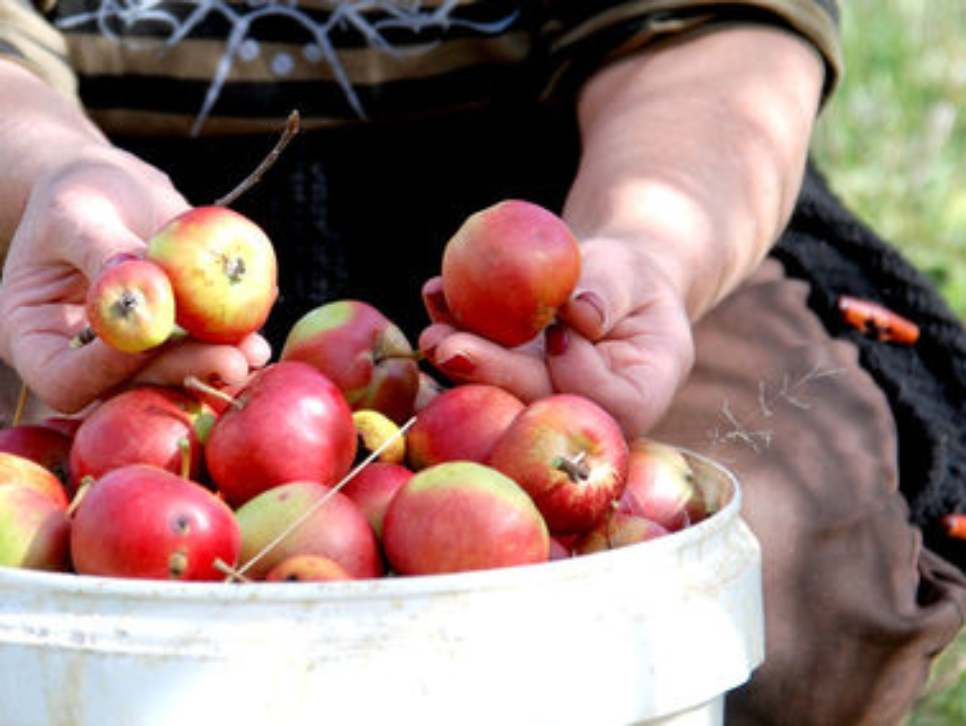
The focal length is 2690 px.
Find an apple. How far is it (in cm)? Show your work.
Position in the image: (152, 527)
Edge pixels: (75, 520), (238, 538)
Size in the image = sqrt((238 - 75)^2 + (538 - 520)^2) = 164 px
True size: about 4.9 cm
Depth = focal length * true size / size in the image = 2690 * 4.9 / 164 = 80.4 cm
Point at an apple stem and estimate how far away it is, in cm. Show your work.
Position in the image: (264, 162)
Edge pixels: (226, 205), (297, 116)
Size in the image = sqrt((297 - 226)^2 + (205 - 116)^2) = 114 px
True size: about 3.7 cm
Depth = focal length * true size / size in the image = 2690 * 3.7 / 114 = 87.3 cm
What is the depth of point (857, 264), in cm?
116.3
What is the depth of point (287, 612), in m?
0.766
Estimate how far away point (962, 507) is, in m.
1.082
